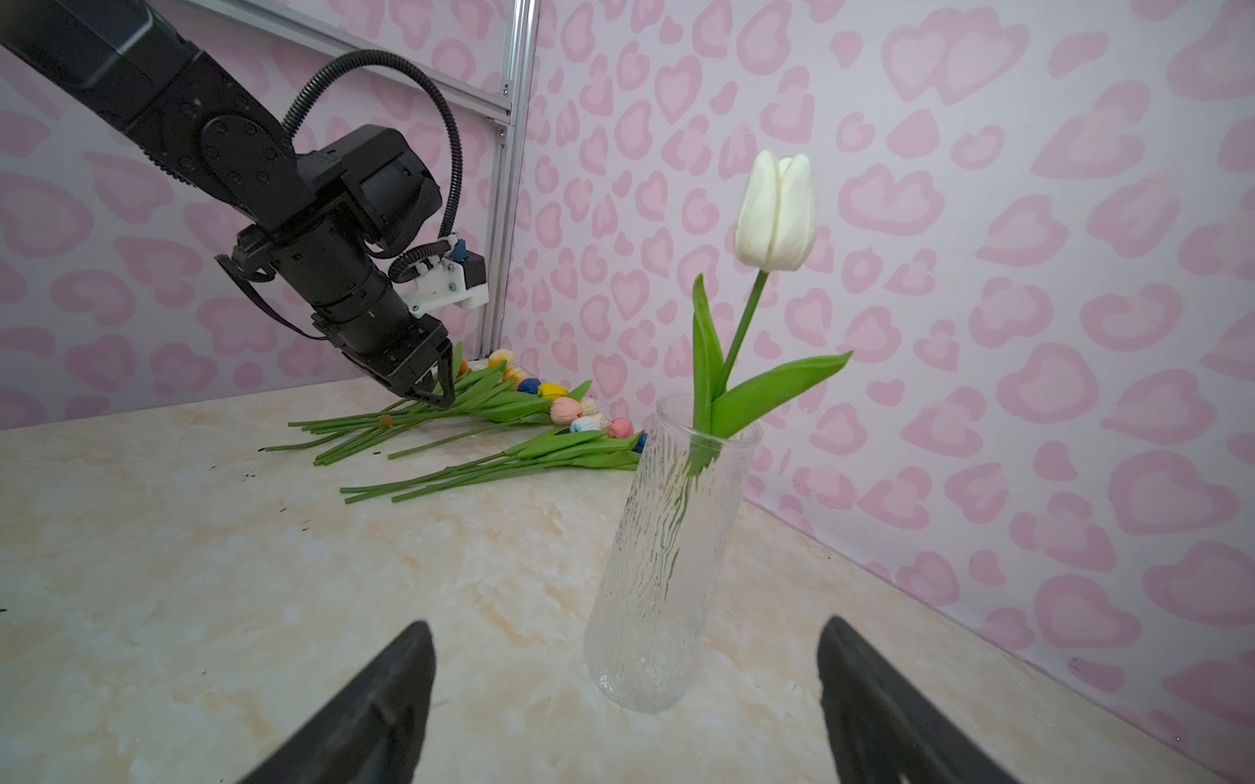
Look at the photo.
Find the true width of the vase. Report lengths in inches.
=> 2.7
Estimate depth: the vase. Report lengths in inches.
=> 11.2
